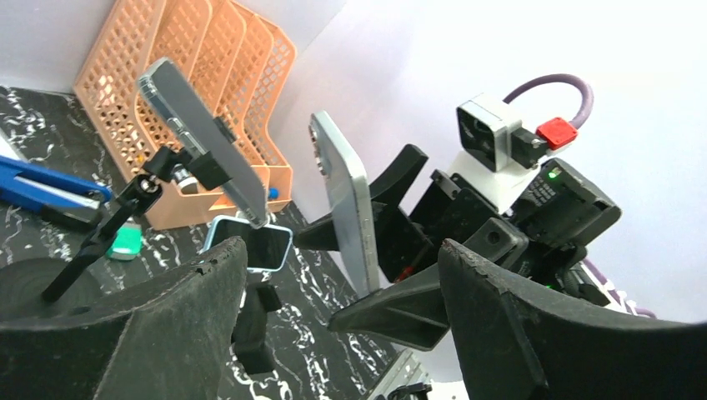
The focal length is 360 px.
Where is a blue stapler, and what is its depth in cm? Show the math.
Location: (67, 199)
Opposite edges: (42, 218), (57, 171)
Span in the image = √((57 - 42)² + (218 - 171)²) = 49 px
True span ≈ 6.3 cm
Distance = focal length · true span / span in the image = 360 · 6.3 / 49 = 46.3 cm
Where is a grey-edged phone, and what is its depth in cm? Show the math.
Location: (167, 92)
Opposite edges: (148, 67), (267, 219)
Span in the image = √((267 - 148)² + (219 - 67)²) = 193 px
True span ≈ 15.0 cm
Distance = focal length · true span / span in the image = 360 · 15.0 / 193 = 28.0 cm
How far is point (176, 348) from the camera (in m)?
0.088
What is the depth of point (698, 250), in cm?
59.4
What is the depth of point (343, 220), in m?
0.213
